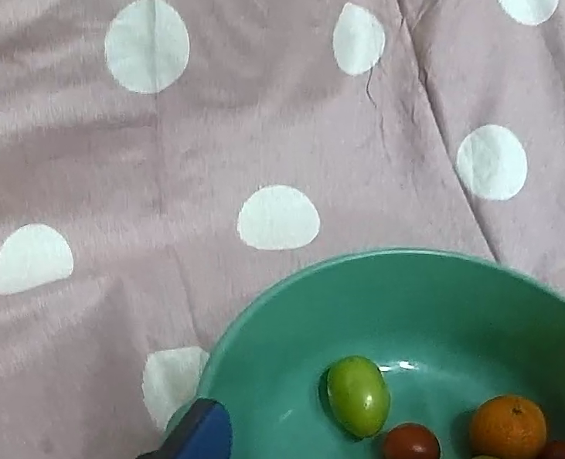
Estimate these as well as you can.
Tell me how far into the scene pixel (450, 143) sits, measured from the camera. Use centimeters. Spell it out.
forty-one centimetres
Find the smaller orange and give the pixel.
(508, 430)
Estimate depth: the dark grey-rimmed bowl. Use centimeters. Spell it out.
no dark grey-rimmed bowl visible
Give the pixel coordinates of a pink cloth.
(182, 171)
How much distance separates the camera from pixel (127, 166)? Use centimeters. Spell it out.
thirty-six centimetres
